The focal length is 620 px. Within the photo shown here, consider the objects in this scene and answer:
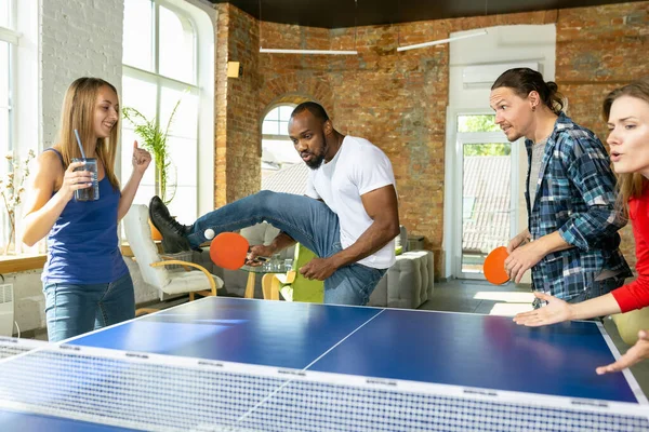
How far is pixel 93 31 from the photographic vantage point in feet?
21.4

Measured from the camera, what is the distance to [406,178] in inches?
394

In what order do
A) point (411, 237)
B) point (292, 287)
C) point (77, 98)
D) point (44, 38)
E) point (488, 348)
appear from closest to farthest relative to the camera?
1. point (488, 348)
2. point (77, 98)
3. point (292, 287)
4. point (44, 38)
5. point (411, 237)

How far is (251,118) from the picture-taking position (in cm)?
962

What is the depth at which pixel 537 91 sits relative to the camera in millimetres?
2305

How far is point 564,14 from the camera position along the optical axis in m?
9.16

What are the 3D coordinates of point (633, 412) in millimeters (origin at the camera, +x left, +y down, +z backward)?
(-636, 404, -1285)

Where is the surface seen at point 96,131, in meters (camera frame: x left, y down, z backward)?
(0.90, -0.33, -2.46)

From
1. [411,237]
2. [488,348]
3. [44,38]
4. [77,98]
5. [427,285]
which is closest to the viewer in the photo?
[488,348]

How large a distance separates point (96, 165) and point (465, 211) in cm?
836

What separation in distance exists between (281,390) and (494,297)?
23.0 ft

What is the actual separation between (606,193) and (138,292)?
6125 millimetres

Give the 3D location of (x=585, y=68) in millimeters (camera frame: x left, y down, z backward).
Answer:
(-3795, -2145, -9062)

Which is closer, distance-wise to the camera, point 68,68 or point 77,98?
point 77,98

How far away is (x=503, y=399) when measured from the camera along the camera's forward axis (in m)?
1.32

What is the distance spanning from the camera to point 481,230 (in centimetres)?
994

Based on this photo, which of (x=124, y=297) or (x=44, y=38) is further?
(x=44, y=38)

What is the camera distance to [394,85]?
32.8 ft

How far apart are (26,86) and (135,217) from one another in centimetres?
163

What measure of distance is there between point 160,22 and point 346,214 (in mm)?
6458

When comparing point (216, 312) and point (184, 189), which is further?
point (184, 189)

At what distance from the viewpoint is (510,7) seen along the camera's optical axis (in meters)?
9.15

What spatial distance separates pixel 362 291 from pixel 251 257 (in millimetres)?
555
